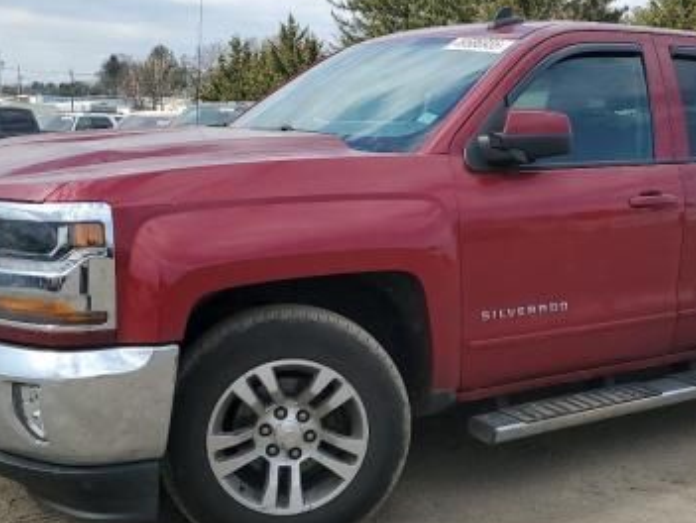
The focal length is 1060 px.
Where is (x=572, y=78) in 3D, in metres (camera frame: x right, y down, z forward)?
(0.95, -0.78, 4.47)

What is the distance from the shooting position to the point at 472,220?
13.0ft

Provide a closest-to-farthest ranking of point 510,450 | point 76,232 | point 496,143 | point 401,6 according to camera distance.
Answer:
point 76,232, point 496,143, point 510,450, point 401,6

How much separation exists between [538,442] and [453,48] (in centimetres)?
188

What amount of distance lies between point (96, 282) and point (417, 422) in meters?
2.43

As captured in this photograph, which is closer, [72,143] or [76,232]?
[76,232]

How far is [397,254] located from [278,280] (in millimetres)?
452

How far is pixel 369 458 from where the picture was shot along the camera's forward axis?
3.76m

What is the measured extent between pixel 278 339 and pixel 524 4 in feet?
114

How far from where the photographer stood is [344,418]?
3803 mm

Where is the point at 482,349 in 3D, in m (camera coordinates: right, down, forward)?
(0.52, 0.34, 4.09)

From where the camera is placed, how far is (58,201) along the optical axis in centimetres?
337

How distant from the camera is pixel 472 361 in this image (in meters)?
4.09

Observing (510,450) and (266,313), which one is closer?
(266,313)

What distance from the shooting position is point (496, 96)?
4163 mm

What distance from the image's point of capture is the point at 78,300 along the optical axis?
3.33 m

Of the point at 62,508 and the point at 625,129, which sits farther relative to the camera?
the point at 625,129

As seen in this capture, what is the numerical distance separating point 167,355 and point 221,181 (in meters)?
0.60

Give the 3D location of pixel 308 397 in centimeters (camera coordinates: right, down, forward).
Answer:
(-14, 47, 370)

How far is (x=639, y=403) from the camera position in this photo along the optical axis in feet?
14.5

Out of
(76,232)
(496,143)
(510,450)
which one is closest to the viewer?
(76,232)

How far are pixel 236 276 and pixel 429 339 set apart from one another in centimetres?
83

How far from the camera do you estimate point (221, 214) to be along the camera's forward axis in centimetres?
351
